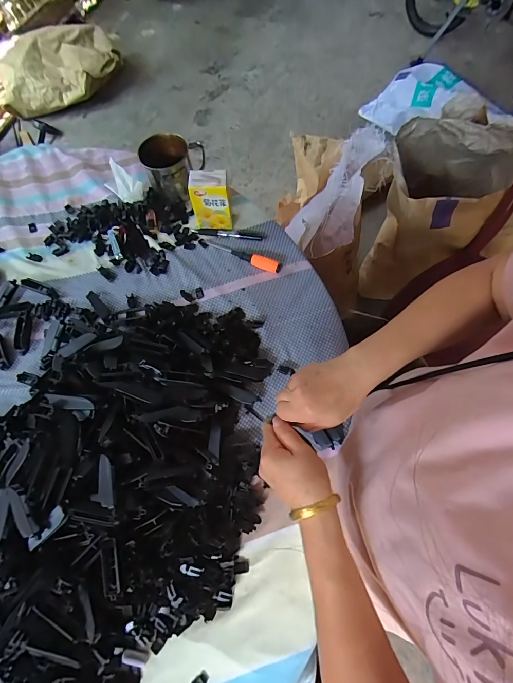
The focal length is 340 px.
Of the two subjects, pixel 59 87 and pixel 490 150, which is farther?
pixel 59 87

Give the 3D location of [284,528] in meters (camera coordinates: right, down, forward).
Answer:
(0.039, 0.266, 0.480)

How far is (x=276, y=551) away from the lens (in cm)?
47.1

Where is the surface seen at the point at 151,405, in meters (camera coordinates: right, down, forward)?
(-0.147, 0.090, 0.472)

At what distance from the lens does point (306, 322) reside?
1.929ft

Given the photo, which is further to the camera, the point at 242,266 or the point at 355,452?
the point at 242,266

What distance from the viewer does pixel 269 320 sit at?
586 mm

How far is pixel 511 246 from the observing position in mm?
1295

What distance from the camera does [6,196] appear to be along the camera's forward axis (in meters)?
0.716

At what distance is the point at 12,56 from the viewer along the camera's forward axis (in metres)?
1.998

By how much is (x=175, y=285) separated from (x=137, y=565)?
1.426ft

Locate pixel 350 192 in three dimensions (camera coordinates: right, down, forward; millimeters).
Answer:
(253, -401, 910)

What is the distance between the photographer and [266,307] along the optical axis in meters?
0.596

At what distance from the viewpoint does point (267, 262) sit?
2.020 ft

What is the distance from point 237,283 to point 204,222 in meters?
0.144

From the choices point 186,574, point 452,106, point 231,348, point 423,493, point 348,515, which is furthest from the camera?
point 452,106

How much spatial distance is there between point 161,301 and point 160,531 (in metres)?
0.365

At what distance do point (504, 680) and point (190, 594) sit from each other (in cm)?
38.0

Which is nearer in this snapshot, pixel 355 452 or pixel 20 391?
pixel 355 452

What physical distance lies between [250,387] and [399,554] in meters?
0.329

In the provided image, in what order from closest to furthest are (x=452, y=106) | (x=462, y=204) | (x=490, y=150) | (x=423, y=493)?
(x=423, y=493) → (x=462, y=204) → (x=490, y=150) → (x=452, y=106)

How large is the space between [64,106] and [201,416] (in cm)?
246.7

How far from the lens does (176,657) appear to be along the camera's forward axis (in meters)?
0.434
